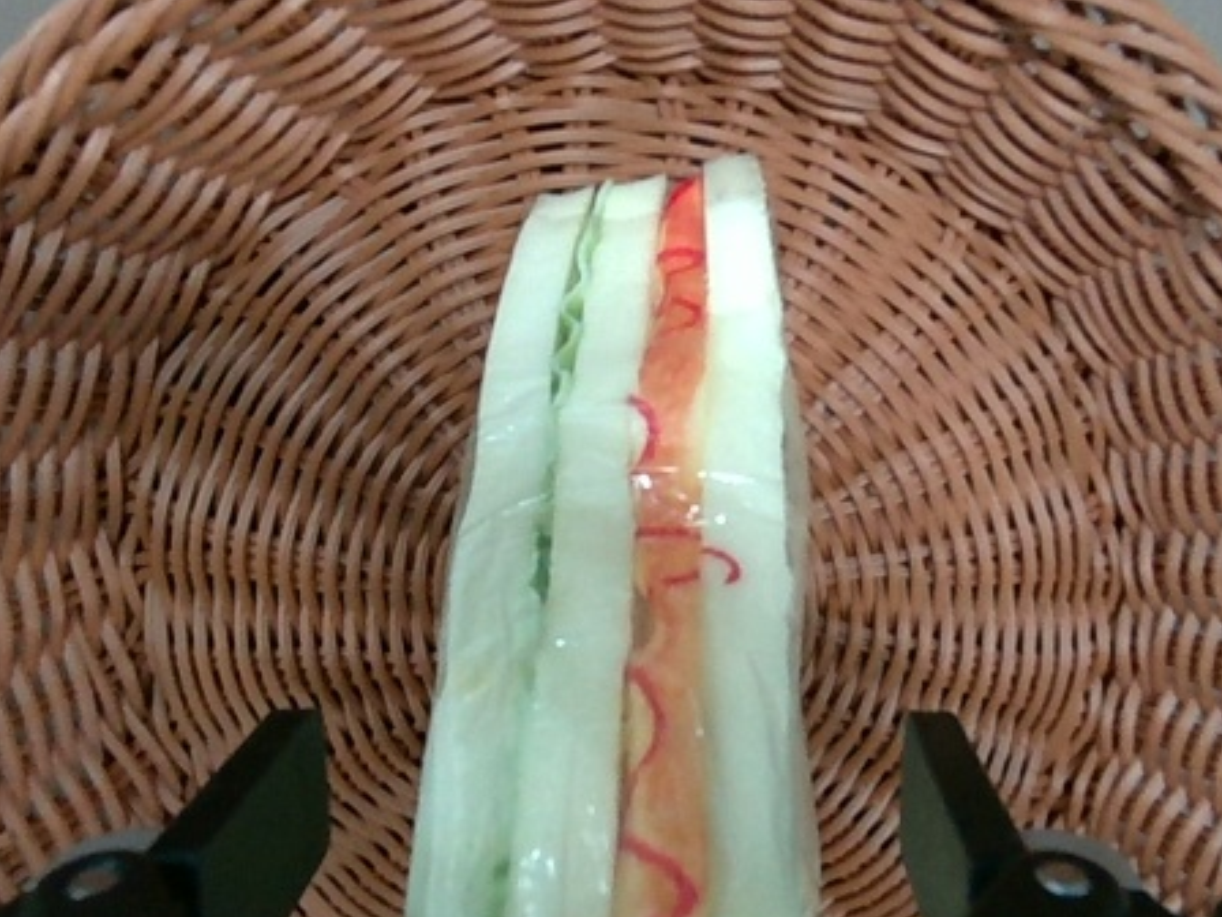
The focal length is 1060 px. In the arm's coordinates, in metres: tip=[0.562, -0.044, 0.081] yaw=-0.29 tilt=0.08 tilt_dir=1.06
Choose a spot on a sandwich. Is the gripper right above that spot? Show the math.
Sandwich: at (626, 629)
Spot straight below the gripper: (621, 735)
Gap right in the picture ≈ 0.003 m
Gap up in the picture ≈ 0.023 m
Picture right, in the arm's axes = (cos(yaw), sin(yaw)) = (cos(-0.29), sin(-0.29)) = (0.958, -0.286)
Picture up, in the arm's axes = (-sin(yaw), cos(yaw)) = (0.286, 0.958)
Move = gap right · picture right + gap up · picture up = 0.003 · (0.958, -0.286) + 0.023 · (0.286, 0.958) = (0.009, 0.021) m
Target = tip + move = (0.562, -0.044) + (0.009, 0.021) = (0.571, -0.023) m
Length of the move = √(0.009² + 0.021²) = 0.023 m
Lined up (within 0.02 m)? 0.023 ≥ 0.02, so no
